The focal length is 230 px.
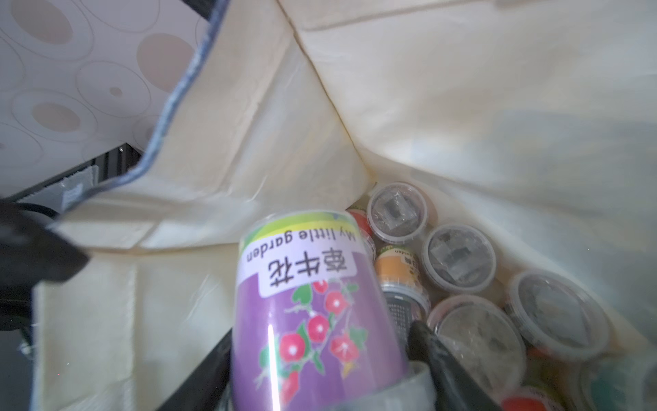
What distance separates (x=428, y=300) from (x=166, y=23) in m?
0.539

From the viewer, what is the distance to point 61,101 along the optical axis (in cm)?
39.7

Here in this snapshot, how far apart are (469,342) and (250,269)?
22.1 centimetres

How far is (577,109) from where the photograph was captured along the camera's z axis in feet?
0.369

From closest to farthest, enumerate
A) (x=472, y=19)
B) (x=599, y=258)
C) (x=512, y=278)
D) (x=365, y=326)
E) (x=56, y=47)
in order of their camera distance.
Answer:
(x=365, y=326)
(x=472, y=19)
(x=599, y=258)
(x=512, y=278)
(x=56, y=47)

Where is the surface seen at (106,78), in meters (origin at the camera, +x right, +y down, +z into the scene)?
(-0.384, -0.204, 0.399)

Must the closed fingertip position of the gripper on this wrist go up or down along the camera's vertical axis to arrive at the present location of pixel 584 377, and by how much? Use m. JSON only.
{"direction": "down", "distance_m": 0.074}

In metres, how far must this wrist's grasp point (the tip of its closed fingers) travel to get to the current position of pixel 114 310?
0.103

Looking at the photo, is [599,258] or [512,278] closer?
[599,258]

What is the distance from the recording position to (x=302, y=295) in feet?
0.210

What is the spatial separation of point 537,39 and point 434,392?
0.125 meters

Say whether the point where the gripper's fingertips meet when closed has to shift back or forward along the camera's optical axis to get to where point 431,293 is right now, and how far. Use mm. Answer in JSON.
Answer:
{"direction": "forward", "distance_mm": 142}

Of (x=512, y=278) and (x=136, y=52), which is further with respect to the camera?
(x=136, y=52)

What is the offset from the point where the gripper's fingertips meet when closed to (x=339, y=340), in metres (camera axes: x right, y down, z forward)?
(0.003, -0.018, -0.037)

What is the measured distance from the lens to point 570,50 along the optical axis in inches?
3.59

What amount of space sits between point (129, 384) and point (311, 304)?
0.109 metres

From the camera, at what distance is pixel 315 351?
5.7 cm

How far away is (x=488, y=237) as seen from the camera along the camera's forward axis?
0.797 ft

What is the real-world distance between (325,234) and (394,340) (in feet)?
0.115

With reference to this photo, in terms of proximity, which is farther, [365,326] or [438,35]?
[438,35]

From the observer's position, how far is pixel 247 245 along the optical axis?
0.079 metres

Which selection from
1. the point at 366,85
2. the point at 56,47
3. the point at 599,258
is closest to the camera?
the point at 366,85

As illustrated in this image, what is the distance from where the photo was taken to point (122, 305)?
0.112 m

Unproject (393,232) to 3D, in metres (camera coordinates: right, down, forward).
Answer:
(0.077, 0.029, 0.266)

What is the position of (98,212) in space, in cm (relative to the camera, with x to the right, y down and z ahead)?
(-8.4, 0.3, 8.5)

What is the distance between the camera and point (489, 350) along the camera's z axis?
199 millimetres

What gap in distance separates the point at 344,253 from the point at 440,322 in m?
0.191
